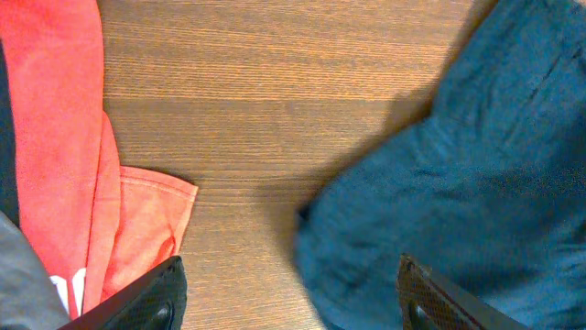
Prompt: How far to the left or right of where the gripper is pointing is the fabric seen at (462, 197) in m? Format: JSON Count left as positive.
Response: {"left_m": -0.193}

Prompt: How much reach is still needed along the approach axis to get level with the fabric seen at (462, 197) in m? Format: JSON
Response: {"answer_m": 0.217}

